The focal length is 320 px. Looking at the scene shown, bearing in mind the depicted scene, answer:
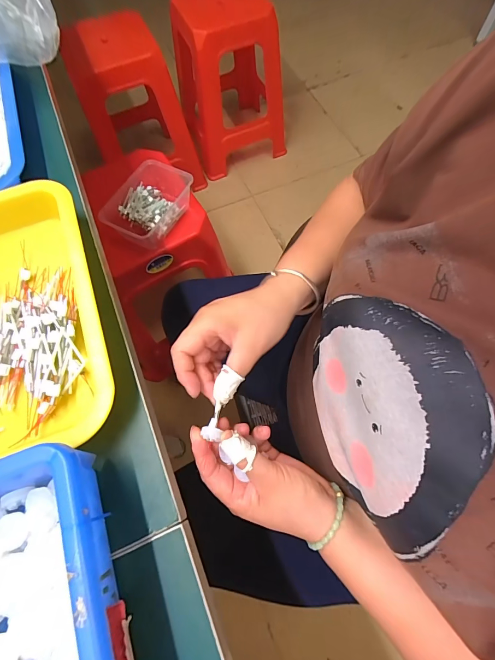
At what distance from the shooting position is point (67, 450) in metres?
0.198

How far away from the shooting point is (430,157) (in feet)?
0.726

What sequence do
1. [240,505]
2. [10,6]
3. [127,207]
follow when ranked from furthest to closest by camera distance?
[127,207] > [10,6] > [240,505]

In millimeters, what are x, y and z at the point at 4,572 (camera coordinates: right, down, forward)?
(-151, 151, 199)

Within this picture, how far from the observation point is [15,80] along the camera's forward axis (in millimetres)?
388

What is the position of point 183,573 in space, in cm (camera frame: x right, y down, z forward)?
(-4.4, 16.7, 22.1)

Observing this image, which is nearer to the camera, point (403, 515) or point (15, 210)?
point (403, 515)

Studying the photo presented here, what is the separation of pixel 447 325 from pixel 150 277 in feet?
1.912

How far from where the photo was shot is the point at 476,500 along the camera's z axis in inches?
7.11

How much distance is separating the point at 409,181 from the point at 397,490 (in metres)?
0.220

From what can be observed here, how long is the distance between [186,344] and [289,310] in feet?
0.331

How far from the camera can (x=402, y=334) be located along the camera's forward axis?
0.760 ft

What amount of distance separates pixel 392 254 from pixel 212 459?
0.750ft

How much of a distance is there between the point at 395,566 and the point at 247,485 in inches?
5.15

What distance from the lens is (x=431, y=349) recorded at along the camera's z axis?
21.8cm

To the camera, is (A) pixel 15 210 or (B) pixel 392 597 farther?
(A) pixel 15 210

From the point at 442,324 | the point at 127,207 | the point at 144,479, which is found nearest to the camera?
the point at 442,324

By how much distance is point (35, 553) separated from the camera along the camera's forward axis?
0.664 feet

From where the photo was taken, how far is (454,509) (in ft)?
0.618

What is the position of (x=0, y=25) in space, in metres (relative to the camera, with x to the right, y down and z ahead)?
(-0.287, -0.354, 0.373)

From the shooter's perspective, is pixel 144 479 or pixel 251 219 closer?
pixel 144 479

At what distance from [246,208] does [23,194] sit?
1.011m

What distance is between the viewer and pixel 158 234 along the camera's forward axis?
62.8 centimetres
